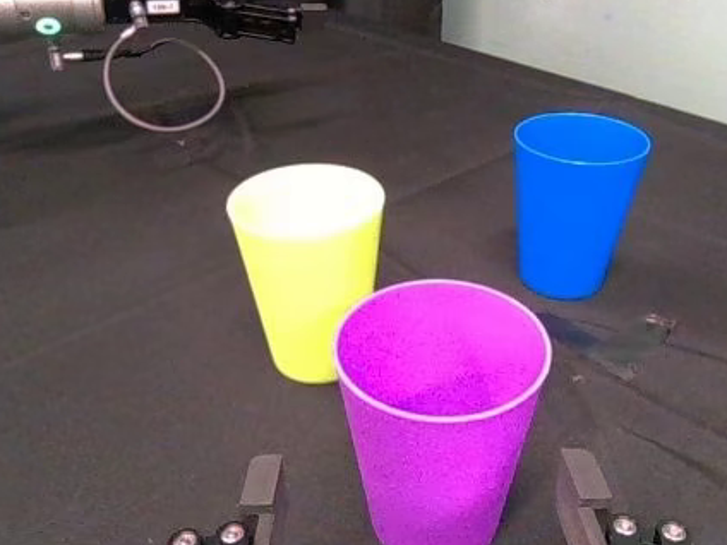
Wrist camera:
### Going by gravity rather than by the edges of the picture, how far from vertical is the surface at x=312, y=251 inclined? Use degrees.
about 8°

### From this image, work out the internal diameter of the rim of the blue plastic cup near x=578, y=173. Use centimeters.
about 6 centimeters

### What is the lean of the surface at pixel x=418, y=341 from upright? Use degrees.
about 7°

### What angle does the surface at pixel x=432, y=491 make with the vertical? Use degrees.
about 9°

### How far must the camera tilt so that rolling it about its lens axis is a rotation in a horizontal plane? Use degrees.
about 56°

